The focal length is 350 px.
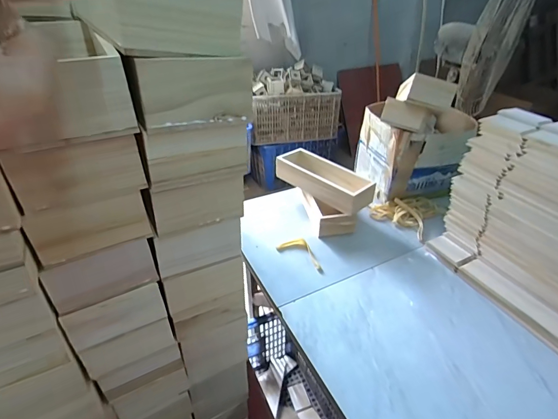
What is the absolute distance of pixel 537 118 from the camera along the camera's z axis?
700mm

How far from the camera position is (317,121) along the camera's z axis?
7.098ft

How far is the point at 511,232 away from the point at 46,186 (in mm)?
785

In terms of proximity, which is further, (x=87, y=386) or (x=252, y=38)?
(x=252, y=38)

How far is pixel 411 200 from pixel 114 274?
84.6 cm

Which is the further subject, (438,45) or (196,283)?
(438,45)

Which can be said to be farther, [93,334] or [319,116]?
[319,116]

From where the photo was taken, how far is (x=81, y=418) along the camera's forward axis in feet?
1.56

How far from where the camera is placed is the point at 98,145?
0.31 metres

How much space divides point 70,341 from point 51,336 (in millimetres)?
27

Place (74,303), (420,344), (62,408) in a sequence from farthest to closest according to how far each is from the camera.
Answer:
1. (420,344)
2. (62,408)
3. (74,303)

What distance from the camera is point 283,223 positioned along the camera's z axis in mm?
953

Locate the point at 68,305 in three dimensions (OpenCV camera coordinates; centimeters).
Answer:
(-21.7, 9.8, 38.0)

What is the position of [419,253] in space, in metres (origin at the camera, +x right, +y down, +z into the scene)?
(0.350, 0.108, 0.846)

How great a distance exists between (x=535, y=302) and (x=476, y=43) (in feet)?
3.39

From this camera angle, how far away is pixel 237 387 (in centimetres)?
65.2

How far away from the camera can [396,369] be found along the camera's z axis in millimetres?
605

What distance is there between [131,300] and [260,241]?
48.7 centimetres

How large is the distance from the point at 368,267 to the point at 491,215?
0.29m

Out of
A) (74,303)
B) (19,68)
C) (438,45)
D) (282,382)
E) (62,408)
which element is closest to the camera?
(19,68)

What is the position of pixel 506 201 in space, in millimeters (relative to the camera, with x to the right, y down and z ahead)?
(470, -16, 684)

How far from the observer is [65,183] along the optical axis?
315 mm

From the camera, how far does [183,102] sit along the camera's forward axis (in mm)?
313
